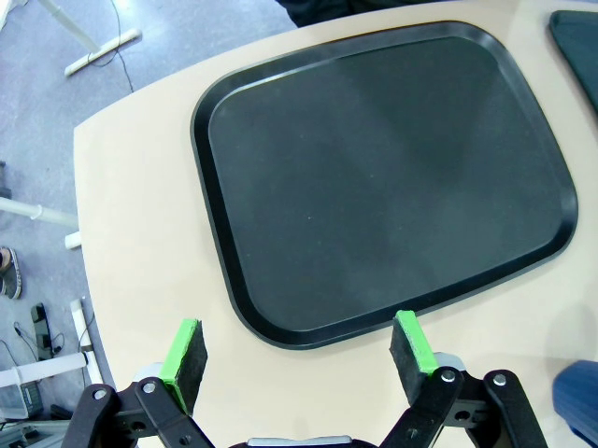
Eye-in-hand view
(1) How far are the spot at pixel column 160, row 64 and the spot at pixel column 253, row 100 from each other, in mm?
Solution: Roughly 1387 mm in a straight line.
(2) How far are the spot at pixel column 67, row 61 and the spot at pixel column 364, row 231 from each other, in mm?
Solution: Roughly 2099 mm in a straight line.
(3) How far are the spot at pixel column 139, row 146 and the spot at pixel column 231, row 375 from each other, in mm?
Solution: Roughly 246 mm in a straight line.
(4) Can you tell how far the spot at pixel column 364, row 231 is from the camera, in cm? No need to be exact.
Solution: 28 cm, roughly.
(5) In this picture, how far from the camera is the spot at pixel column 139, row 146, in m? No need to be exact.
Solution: Its depth is about 0.32 m.
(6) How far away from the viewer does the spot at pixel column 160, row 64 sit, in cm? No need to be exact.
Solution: 137 cm.
